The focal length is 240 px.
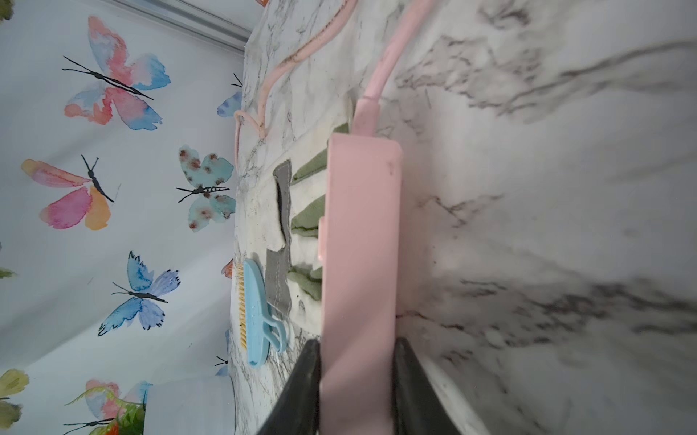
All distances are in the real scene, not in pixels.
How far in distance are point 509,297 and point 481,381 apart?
0.030 metres

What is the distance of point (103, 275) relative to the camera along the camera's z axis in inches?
16.15

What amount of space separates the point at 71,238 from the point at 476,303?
1.868 feet

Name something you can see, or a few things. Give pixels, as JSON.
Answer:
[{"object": "strip", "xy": [362, 225]}]

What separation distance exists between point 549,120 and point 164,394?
0.525 m

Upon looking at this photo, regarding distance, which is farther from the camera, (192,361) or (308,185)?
(192,361)

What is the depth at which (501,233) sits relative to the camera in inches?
3.08

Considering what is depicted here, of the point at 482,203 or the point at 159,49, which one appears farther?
the point at 159,49

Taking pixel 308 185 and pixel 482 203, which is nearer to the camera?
pixel 482 203

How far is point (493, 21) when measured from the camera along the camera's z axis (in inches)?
3.22

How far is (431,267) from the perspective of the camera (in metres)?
0.098

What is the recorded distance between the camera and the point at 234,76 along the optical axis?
466mm

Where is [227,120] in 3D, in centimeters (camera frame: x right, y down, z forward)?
(-23.9, -17.4, 47.4)

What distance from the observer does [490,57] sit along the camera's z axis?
0.270 ft

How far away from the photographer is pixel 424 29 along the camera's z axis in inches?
4.13

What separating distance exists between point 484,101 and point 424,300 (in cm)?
7.3

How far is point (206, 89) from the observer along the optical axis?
1.467ft

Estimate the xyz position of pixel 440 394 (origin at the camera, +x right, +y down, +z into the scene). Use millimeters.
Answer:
(35, 64, 94)
